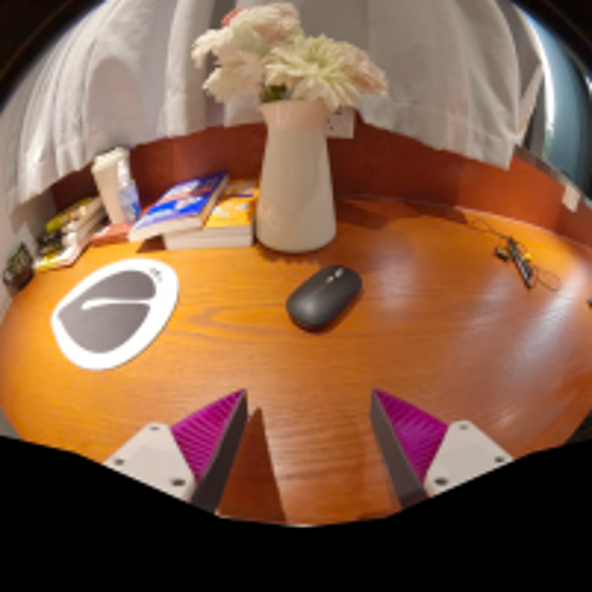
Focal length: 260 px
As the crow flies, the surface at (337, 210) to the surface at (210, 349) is 14 inches.
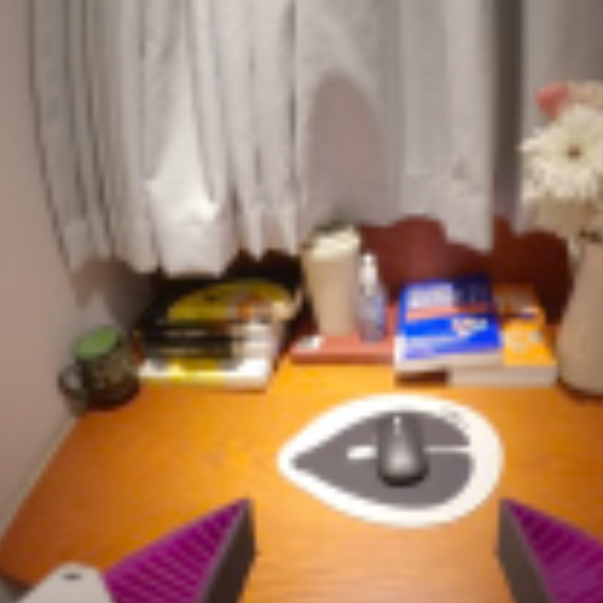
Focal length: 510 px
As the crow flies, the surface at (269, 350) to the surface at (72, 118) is 18 inches.
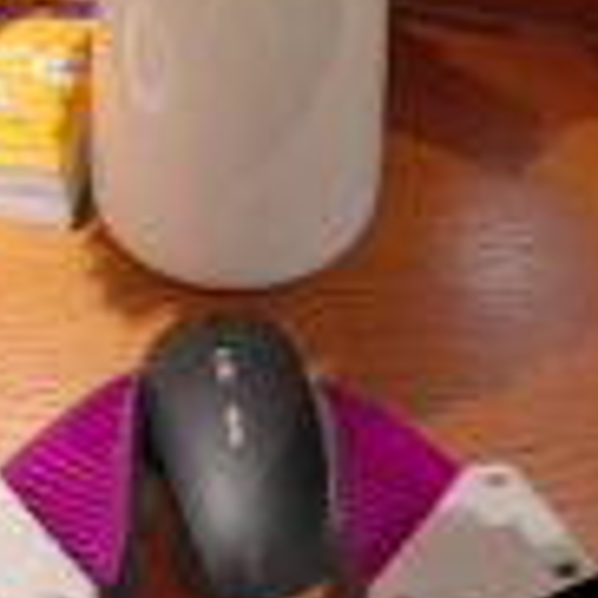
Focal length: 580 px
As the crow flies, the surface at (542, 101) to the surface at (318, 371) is 9 inches.
